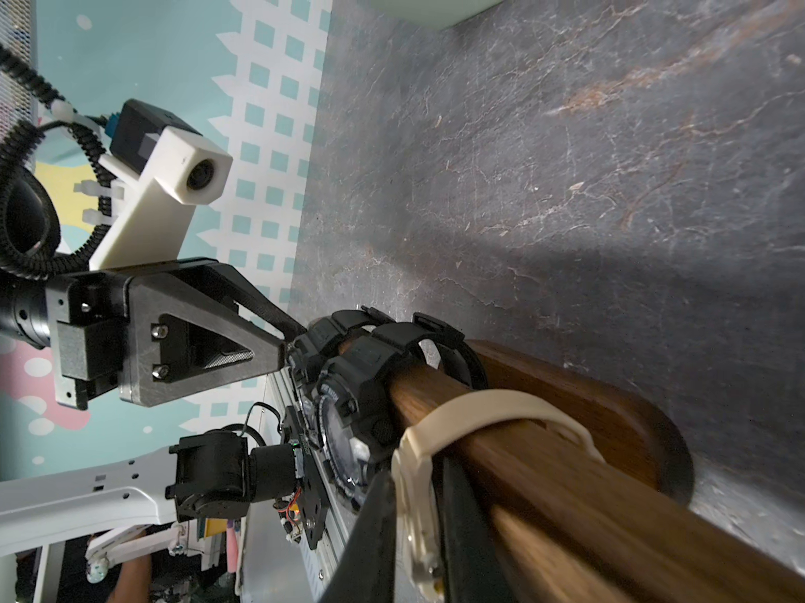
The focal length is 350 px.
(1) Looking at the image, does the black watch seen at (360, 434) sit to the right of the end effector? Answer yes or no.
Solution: No
